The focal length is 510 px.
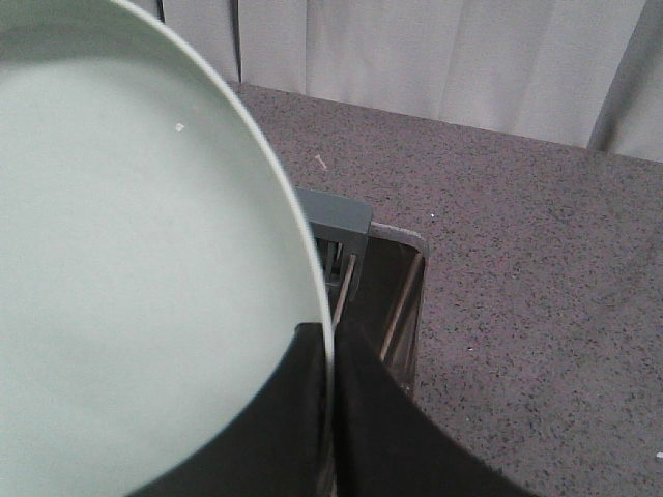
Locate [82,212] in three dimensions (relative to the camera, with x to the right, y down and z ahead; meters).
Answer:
(-0.072, -0.005, 0.155)

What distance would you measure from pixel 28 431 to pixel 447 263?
11.38 inches

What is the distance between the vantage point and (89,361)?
158mm

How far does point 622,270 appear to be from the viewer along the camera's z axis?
0.390 m

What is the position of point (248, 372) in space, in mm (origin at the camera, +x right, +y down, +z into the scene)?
(-22, 39, 141)

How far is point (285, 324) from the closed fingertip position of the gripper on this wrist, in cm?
2.0

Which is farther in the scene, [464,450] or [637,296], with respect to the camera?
[637,296]

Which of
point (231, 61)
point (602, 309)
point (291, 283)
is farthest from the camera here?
point (231, 61)

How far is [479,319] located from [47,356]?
0.867 feet

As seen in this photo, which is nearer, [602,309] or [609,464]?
[609,464]

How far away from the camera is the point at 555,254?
15.67 inches

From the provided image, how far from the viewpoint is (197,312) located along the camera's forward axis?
0.479 ft

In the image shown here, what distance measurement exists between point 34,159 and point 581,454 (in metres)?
0.294

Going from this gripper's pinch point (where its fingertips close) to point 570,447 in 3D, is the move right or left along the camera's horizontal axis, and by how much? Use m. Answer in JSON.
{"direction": "right", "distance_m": 0.132}

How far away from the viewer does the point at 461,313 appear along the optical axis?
0.350m

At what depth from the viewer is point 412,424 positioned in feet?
0.255

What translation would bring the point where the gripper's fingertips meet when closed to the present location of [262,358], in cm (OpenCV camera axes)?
(-1.8, 0.5, 1.9)

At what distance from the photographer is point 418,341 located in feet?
1.087

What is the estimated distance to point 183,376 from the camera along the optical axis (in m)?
0.148

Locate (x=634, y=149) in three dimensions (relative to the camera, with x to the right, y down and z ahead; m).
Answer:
(0.298, -0.076, 0.507)

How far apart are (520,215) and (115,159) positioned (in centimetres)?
35.7

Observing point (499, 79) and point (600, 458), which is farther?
point (499, 79)

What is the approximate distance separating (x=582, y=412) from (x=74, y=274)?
280mm

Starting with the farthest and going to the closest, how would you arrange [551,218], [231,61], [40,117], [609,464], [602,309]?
[231,61] → [551,218] → [602,309] → [609,464] → [40,117]

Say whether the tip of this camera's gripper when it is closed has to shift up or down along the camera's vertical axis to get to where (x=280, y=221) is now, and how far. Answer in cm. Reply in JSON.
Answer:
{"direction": "up", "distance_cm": 3.2}

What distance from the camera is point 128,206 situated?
5.91 inches

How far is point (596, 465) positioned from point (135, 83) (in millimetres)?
290
